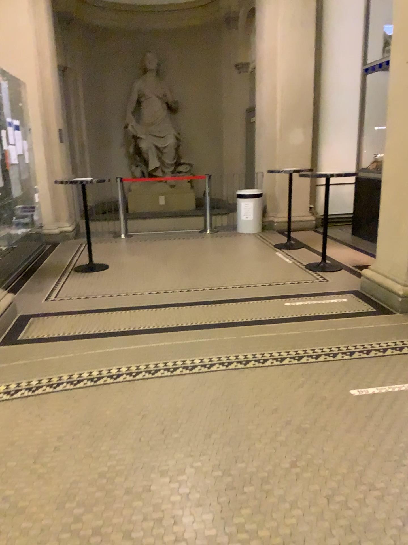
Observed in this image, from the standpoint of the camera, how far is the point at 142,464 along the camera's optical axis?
6.80 feet

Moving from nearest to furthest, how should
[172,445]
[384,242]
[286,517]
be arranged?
[286,517] → [172,445] → [384,242]

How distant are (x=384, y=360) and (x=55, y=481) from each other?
2.15 metres

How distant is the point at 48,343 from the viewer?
343 centimetres

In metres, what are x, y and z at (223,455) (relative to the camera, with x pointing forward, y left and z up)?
(2.12, -0.09, -0.89)

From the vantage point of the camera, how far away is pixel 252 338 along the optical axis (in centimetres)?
342

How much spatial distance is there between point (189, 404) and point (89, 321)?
160 cm

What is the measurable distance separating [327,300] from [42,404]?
2.64m

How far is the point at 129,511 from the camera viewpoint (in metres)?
1.80

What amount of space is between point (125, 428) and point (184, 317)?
5.29ft

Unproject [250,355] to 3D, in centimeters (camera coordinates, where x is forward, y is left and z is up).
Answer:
(314, -33, -62)

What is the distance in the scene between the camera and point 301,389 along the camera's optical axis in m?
2.67

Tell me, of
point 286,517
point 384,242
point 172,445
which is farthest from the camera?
point 384,242

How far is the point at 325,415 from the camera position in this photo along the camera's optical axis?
241cm

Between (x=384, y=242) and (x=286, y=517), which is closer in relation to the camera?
(x=286, y=517)

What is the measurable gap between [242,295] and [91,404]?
211 centimetres

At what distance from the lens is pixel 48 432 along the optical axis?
7.67 ft

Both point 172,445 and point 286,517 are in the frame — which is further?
point 172,445

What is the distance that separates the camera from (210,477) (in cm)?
198

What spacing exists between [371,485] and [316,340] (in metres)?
1.48

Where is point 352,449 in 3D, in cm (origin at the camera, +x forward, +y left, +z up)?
(214, -71, -87)

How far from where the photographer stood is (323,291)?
4.38 meters
